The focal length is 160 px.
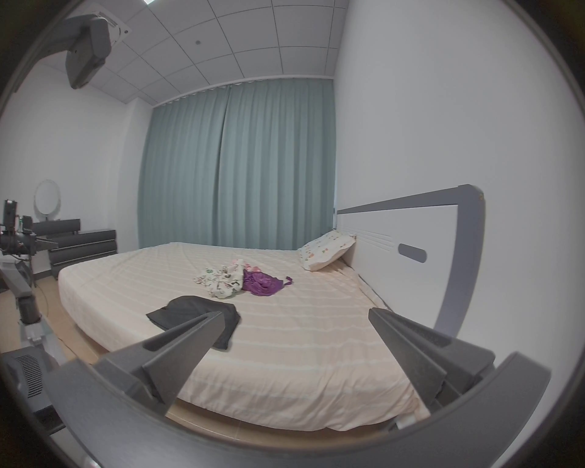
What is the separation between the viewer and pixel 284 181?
6.490ft

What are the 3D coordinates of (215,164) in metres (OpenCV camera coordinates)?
(-1.077, -0.991, 1.993)

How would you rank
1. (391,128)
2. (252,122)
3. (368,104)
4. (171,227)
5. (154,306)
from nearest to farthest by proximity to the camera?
(154,306), (391,128), (368,104), (252,122), (171,227)

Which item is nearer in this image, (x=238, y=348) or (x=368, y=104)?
(x=238, y=348)

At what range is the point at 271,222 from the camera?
2.034 m

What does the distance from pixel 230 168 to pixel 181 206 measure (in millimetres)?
971

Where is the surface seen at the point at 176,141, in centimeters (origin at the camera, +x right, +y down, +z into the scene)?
(-187.5, -149.9, 197.9)

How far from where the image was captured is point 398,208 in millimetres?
537

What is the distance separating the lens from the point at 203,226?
2084 mm

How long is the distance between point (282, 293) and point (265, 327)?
26.3 centimetres

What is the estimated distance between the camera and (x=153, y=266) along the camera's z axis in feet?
2.951

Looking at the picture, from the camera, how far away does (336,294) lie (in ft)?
2.438

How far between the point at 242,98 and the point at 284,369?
9.636 feet

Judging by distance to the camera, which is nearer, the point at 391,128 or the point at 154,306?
the point at 154,306

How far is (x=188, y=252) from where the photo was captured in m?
1.368

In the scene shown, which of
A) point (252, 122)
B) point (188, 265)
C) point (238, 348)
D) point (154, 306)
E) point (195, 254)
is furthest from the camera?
point (252, 122)

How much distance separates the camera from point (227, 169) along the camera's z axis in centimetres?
199.6

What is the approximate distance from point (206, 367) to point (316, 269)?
860mm

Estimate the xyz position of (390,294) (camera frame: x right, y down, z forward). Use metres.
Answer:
(0.392, 0.240, 0.542)

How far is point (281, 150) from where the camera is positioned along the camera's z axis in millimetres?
1942

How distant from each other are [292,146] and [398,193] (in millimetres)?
1756

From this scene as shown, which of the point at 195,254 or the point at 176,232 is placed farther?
the point at 176,232

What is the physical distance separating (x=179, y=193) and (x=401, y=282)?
2744 mm
